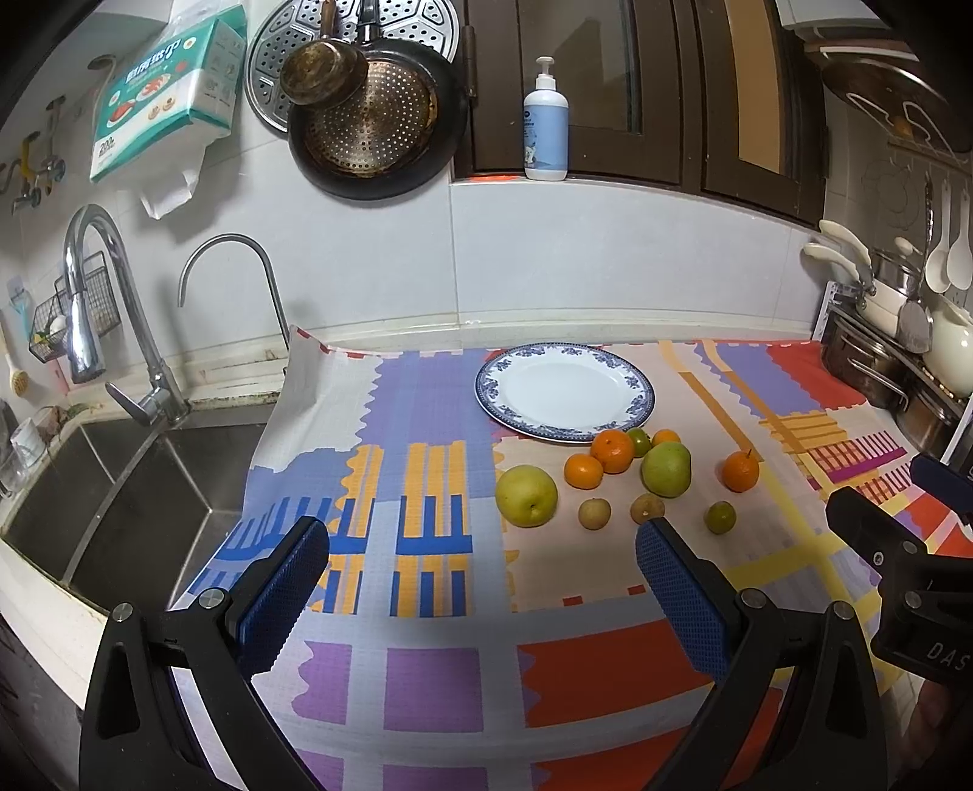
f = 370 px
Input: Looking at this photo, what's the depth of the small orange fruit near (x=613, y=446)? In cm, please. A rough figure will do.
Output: Around 33 centimeters.
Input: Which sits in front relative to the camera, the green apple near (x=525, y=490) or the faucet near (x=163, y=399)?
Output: The green apple, by the look of it.
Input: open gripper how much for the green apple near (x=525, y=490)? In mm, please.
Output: 49 millimeters
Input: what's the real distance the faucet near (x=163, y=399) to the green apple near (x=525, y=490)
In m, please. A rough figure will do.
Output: Roughly 0.57 meters.
